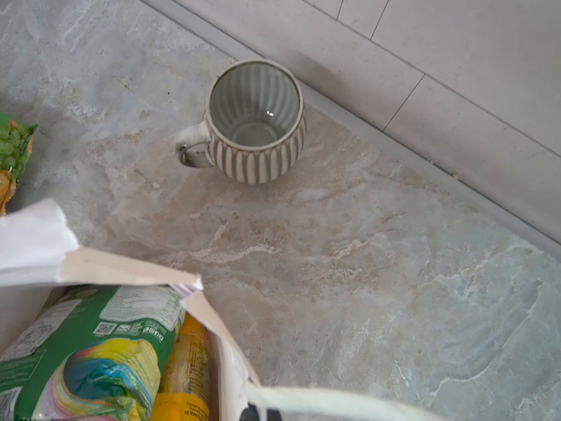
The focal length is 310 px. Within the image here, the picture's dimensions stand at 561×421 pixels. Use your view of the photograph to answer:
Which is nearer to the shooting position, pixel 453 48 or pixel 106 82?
pixel 453 48

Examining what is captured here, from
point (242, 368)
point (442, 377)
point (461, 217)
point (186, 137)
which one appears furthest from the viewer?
point (461, 217)

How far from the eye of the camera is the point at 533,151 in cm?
31.5

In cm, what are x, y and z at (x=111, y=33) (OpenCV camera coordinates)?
(-20.3, -19.4, 37.9)

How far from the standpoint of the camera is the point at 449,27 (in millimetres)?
273

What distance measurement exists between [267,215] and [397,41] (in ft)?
0.63

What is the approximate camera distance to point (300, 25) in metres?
0.35

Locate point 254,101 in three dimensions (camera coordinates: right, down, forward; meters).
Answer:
(-0.029, -0.102, 0.329)

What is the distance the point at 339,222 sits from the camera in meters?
0.34

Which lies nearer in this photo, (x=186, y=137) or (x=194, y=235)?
(x=186, y=137)

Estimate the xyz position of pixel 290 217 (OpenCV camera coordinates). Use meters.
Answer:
(0.009, 0.010, 0.340)

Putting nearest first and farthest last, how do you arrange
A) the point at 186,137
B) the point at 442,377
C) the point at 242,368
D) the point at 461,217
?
the point at 242,368 < the point at 186,137 < the point at 442,377 < the point at 461,217

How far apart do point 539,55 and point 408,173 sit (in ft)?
0.45

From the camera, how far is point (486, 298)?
33.7 centimetres

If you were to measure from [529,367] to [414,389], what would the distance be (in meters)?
0.12

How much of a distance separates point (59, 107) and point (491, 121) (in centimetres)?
45.2

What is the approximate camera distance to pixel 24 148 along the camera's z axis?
306mm

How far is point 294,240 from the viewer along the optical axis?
33.4cm

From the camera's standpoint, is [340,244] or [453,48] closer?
[453,48]

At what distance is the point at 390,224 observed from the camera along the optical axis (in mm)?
349

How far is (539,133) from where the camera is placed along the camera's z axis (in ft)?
0.98

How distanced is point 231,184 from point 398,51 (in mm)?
199

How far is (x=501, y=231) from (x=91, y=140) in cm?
46.7
